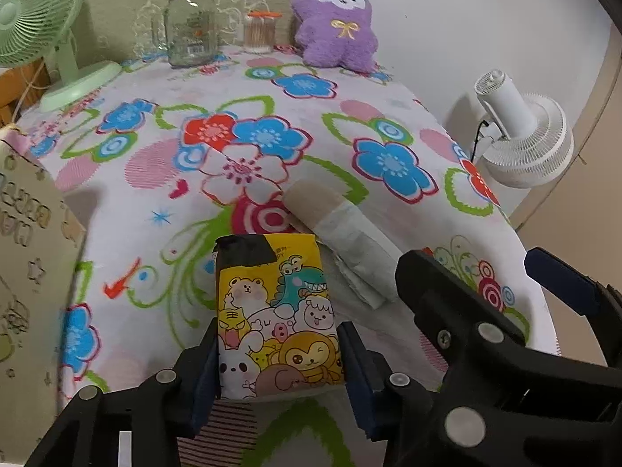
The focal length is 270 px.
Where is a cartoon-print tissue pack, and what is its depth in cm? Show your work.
Position in the image: (278, 344)
Edge pixels: (217, 318), (333, 312)
Span in pixels = √((333 − 217)² + (318 − 312)²) = 116 px
Actual span ≈ 4.7 cm
Distance from the camera = focal length × actual span ÷ span in pixels = 270 × 4.7 ÷ 116 = 10.9 cm
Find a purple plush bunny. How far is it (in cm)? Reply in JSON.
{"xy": [335, 34], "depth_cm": 30.6}
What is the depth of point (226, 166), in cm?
19.7
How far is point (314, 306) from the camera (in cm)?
10.9
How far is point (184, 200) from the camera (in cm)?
17.8
